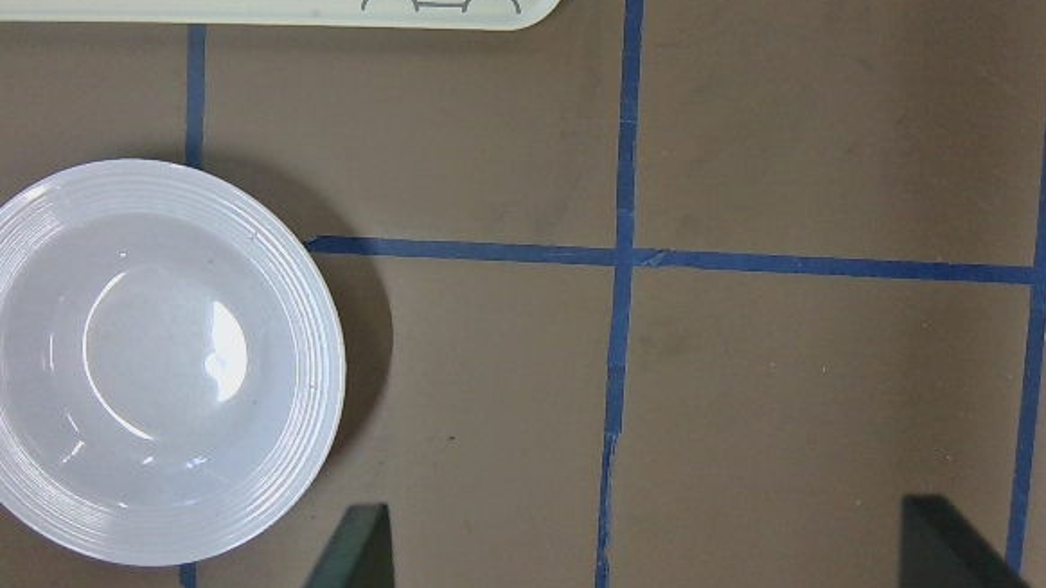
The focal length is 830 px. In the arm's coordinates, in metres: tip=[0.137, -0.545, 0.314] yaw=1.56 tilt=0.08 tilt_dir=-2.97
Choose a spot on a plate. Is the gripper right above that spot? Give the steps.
Plate: pixel (173, 342)
Where the gripper would land: (610, 310)
Gap right in the image ≈ -0.251 m
Gap up in the image ≈ -0.015 m
Image right, in the arm's axes = (cos(yaw), sin(yaw)) = (cos(1.56), sin(1.56)) = (0.011, 1.000)
Image up, in the arm's axes = (-sin(yaw), cos(yaw)) = (-1.000, 0.011)
Move = gap right · image right + gap up · image up = -0.251 · (0.011, 1.000) + (-0.015) · (-1.000, 0.011) = (0.012, -0.251) m
Target = tip + move = (0.137, -0.545) + (0.012, -0.251) = (0.149, -0.796) m
Length of the move = √(0.012² + (-0.251)²) = 0.251 m
Lined up (within 0.02 m)? 0.251 ≥ 0.02, so no
